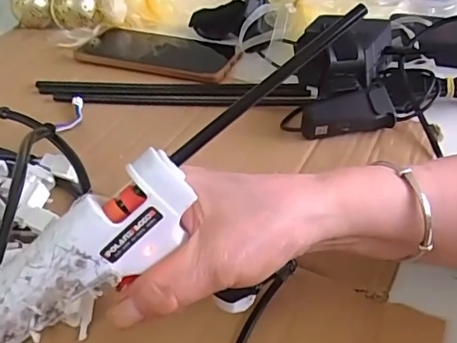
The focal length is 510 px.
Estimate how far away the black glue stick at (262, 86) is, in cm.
23.4
